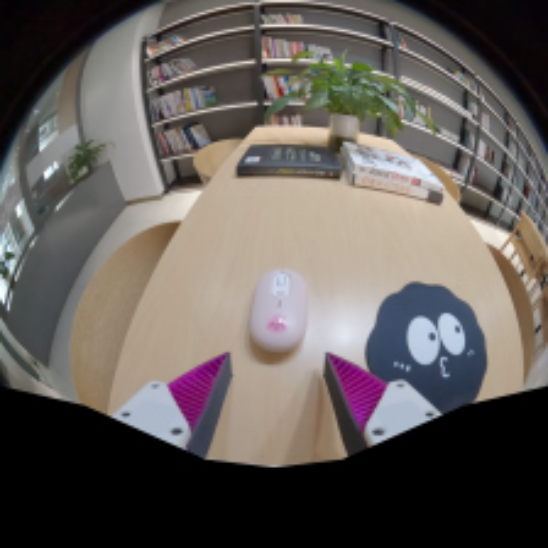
Operator: If a flash went off at the camera, which object would its light reach first, the white mouse or the dark book?
Robot: The white mouse
Operator: If someone denied that the white mouse is farther from the camera than the dark book, would they be wrong or right?
Robot: Right
